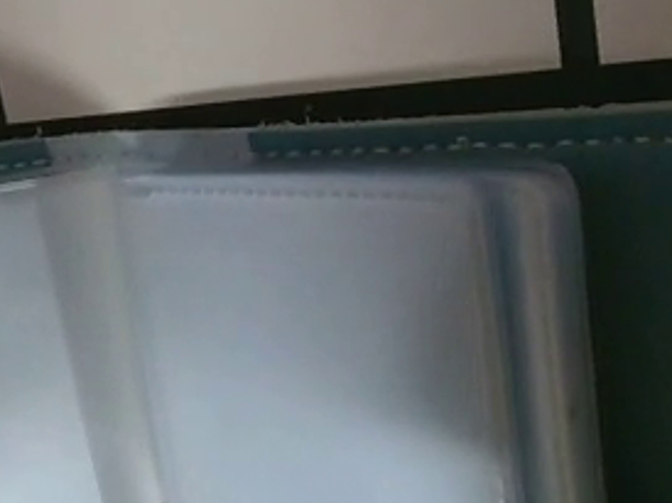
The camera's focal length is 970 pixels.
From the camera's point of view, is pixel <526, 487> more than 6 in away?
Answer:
Nope
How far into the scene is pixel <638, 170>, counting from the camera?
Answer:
Pixel <638, 170> sits about 0.093 m away.
